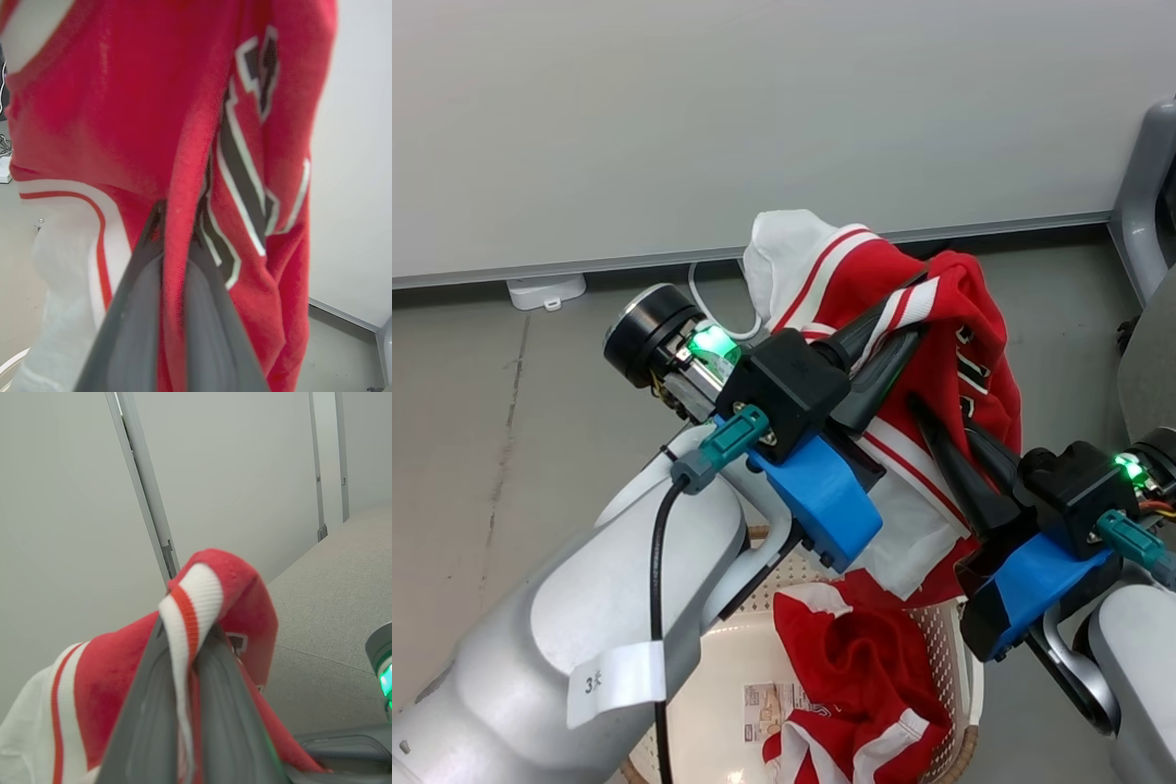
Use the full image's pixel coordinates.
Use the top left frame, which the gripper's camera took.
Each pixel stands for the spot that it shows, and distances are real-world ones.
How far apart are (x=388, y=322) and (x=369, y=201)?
12.42 inches

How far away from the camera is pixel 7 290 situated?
24.60 inches

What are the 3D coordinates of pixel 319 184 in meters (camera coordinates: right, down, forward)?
(0.262, -0.026, 0.589)

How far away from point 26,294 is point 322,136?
77.6cm

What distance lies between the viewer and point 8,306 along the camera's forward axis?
0.591 m

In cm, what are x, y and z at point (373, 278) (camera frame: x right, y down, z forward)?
(39.7, 18.6, 62.0)

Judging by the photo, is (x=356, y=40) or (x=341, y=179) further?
(x=341, y=179)

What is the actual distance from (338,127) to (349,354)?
551 mm

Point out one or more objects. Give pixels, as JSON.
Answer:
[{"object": "black-and-white lettering", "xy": [241, 174]}]

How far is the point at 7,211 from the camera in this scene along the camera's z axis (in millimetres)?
880

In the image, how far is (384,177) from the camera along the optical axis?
535 millimetres

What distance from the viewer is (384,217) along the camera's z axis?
0.562 meters

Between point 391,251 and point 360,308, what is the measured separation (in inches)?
6.75

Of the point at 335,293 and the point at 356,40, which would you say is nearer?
the point at 356,40

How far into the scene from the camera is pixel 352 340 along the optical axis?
2.331ft

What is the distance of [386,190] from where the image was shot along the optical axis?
0.543m

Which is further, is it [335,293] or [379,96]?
[335,293]

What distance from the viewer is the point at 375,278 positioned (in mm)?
618
